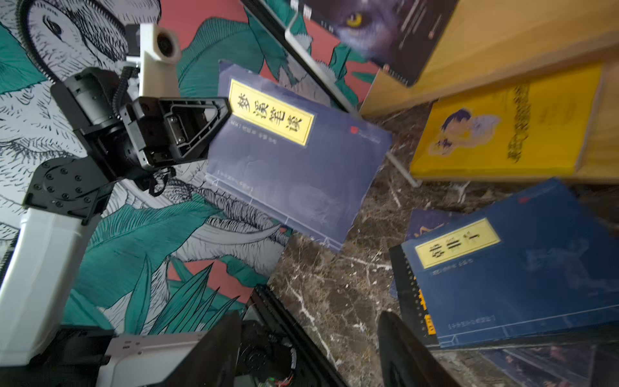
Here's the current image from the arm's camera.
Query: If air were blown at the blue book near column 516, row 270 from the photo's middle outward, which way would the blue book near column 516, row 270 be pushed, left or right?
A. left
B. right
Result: B. right
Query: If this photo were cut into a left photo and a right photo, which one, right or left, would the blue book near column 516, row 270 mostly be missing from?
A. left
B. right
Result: A. left
